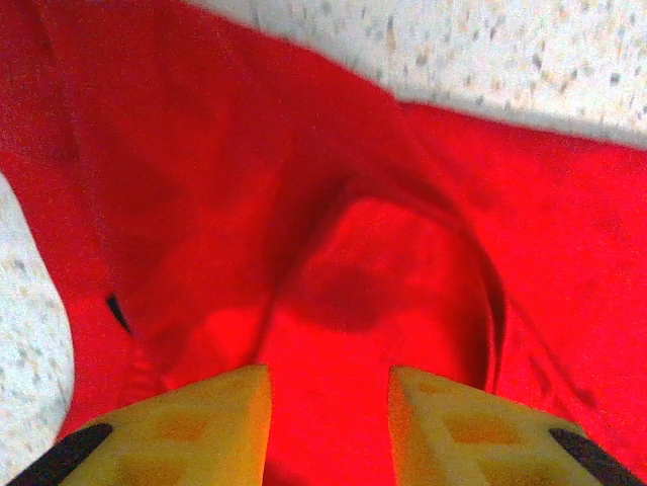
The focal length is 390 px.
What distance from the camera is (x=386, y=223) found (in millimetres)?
119

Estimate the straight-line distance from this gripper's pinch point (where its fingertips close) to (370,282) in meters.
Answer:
0.039

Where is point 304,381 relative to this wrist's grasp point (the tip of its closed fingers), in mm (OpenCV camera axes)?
(-7, 10, 33)

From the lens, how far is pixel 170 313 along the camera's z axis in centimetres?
11.9

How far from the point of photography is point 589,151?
12.2 cm

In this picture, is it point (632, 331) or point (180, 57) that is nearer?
point (180, 57)

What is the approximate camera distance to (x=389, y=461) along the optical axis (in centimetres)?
13.0

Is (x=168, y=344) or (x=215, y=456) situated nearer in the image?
(x=215, y=456)

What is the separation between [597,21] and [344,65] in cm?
7.8

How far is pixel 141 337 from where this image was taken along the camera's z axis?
0.120 metres

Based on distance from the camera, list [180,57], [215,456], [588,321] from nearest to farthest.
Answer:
1. [215,456]
2. [180,57]
3. [588,321]

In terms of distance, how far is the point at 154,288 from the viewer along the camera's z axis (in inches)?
4.62

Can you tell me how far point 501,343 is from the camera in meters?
0.126

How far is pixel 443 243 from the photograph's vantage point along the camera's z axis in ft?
0.396

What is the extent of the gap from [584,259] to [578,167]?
0.099ft

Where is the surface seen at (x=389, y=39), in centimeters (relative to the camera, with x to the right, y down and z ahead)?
(2.0, -6.0, 11.7)

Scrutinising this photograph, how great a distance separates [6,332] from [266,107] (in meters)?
0.115

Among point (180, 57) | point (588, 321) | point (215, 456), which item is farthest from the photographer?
point (588, 321)

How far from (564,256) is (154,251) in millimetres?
129

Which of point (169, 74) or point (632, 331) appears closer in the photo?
point (169, 74)

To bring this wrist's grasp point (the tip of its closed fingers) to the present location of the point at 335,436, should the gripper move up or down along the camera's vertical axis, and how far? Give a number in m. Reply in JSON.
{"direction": "down", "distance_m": 0.029}

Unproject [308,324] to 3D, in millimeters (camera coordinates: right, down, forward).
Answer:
(-5, 26, 123)

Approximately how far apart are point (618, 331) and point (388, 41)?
0.123 meters

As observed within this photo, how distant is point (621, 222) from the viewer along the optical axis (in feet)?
0.412

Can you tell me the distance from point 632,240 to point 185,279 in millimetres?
143

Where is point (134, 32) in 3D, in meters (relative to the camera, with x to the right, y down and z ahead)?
(-0.051, -0.057, 0.106)

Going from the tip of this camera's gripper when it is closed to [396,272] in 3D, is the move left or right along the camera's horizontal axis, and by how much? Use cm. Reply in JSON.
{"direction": "right", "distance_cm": 2.1}
